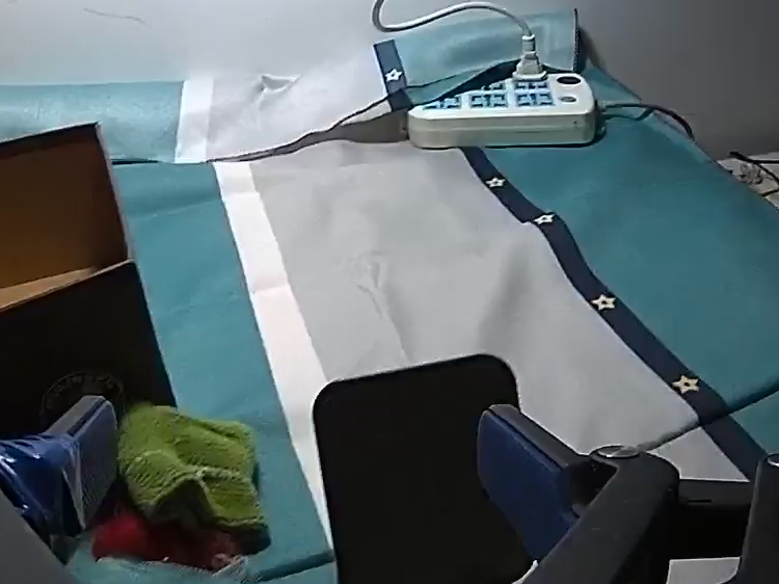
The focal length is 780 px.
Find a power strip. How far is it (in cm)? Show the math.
Position in the image: (516, 111)
Endpoints: (408, 113), (596, 107)
Apparent size = sqrt((596 - 408)^2 + (113 - 107)^2) = 188 px
Actual size: about 16.6 cm
Distance = focal length * actual size / apparent size = 780 * 16.6 / 188 = 68.9 cm
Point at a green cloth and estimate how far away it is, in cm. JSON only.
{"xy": [188, 468], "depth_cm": 32.2}
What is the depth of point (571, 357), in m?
0.421
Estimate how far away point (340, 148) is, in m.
0.678
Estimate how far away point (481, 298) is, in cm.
47.1
